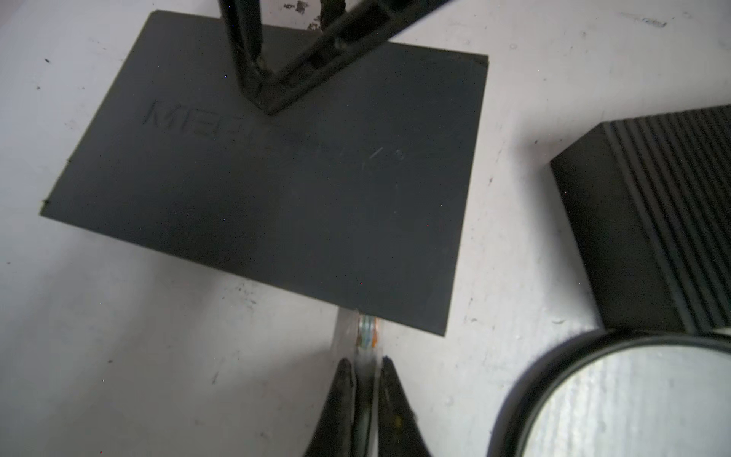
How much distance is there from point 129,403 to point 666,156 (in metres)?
0.215

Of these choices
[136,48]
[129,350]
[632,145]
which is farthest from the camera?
[136,48]

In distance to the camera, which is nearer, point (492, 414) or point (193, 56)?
point (492, 414)

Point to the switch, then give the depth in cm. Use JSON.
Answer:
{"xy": [277, 189], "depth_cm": 10.8}

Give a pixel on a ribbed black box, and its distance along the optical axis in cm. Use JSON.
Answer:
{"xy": [652, 221], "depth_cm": 8.0}

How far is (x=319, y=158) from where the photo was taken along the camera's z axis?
0.112m

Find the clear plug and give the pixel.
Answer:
(366,334)

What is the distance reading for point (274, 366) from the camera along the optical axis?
103 millimetres

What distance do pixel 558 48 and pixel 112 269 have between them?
0.790ft

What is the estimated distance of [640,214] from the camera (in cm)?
8.0

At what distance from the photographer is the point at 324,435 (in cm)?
6.2

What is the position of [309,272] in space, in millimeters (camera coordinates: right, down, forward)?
(-21, 18, 100)

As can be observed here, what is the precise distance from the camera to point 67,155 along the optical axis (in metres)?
0.141

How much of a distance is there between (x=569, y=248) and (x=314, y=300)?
0.108 meters

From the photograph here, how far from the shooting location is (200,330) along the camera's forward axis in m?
0.109

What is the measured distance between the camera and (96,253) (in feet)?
0.405

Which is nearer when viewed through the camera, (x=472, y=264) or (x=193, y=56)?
(x=472, y=264)

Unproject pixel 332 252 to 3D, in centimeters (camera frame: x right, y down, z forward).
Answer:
(-1.2, 1.1, 10.1)

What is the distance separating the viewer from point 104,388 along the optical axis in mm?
106

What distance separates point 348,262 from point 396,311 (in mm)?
25
